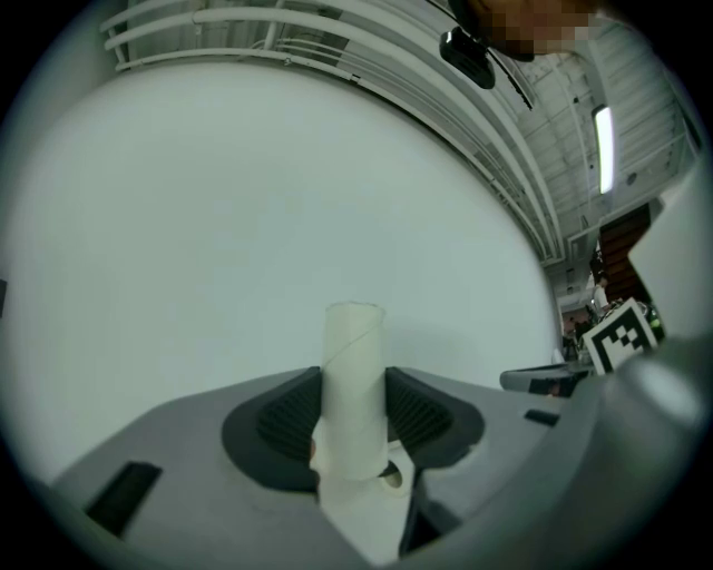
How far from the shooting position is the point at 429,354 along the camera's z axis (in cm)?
32.3

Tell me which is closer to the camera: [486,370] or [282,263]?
[282,263]

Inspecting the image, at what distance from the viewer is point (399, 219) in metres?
0.407

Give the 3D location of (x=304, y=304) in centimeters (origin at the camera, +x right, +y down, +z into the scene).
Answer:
(-7.7, 2.9, 24.5)

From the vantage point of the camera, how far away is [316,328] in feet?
0.797

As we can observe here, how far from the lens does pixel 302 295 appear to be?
0.248m

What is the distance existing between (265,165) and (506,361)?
0.976 metres

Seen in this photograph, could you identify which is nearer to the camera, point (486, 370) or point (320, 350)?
point (320, 350)

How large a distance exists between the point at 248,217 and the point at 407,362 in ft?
1.257

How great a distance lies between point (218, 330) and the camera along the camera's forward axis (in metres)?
0.184

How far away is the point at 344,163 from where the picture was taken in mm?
390

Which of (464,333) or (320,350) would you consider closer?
(320,350)

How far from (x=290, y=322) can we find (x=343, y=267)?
0.423 feet

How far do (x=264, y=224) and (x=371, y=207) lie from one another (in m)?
0.239

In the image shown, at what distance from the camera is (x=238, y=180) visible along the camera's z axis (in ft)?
0.826

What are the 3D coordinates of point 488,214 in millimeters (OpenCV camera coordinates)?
(861, -463, 883)

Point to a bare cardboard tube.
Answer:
(352, 372)

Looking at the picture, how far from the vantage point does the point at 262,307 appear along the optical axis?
21.8 cm
